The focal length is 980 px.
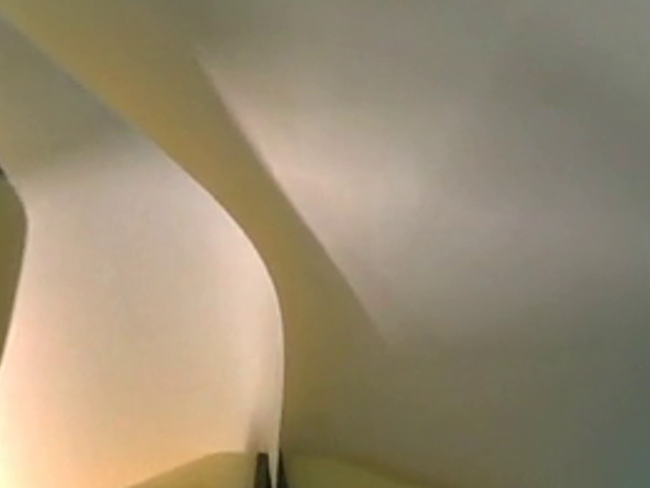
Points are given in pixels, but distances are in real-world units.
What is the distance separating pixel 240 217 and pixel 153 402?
0.073 ft

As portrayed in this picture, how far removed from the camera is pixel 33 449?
4.14 inches

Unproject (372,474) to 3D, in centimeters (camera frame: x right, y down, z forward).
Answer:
(0.4, 1.9, 8.5)

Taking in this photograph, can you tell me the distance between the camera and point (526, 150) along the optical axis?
8.0cm

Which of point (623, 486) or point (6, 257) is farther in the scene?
point (623, 486)

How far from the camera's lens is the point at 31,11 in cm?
9.1

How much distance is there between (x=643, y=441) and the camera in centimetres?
8.3

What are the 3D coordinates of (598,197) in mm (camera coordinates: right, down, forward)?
(22, -4, 79)

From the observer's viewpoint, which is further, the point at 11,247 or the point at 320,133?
the point at 320,133

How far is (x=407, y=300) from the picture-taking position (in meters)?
0.087

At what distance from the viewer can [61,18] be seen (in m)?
0.090

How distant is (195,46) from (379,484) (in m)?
0.041

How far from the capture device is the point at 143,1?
8.7cm

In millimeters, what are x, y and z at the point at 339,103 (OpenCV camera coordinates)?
(1, -12, 84)

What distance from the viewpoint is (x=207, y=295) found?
93mm

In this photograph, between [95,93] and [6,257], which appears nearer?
[6,257]

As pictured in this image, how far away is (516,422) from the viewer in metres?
0.087

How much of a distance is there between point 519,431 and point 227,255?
30 millimetres

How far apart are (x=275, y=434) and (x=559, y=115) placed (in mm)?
40
